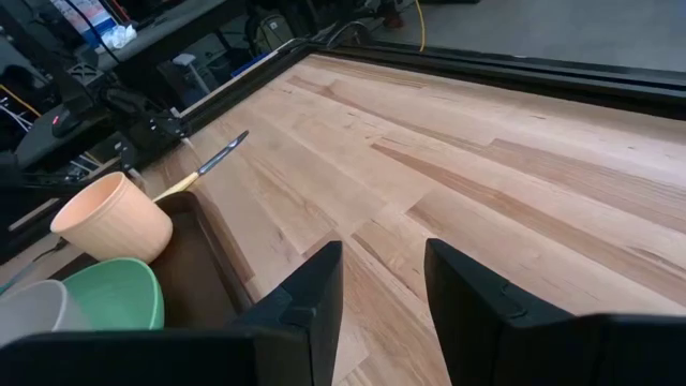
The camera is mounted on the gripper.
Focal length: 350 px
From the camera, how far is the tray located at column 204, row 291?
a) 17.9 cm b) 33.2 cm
b
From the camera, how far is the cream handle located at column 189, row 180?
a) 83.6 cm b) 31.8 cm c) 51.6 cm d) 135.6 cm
c
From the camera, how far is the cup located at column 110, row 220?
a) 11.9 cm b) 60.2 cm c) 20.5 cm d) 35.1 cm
d
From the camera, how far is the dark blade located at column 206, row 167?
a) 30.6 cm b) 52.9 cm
b
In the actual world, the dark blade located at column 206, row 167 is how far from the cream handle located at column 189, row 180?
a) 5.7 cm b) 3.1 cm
b
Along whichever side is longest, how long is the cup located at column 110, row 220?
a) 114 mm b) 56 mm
a
